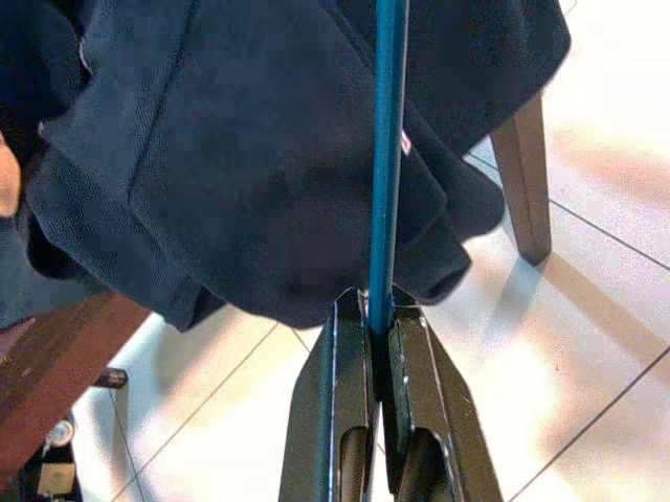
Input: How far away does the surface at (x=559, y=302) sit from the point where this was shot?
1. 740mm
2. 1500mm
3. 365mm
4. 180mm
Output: 1. 740mm
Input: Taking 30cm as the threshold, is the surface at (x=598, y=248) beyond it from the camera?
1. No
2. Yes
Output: 2. Yes
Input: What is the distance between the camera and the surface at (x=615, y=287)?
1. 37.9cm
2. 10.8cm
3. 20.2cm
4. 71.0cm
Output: 4. 71.0cm
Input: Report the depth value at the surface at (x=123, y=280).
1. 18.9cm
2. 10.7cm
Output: 1. 18.9cm
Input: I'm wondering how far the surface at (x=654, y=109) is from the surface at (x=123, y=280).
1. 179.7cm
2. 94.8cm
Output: 2. 94.8cm
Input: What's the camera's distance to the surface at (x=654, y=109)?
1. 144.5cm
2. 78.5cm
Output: 2. 78.5cm
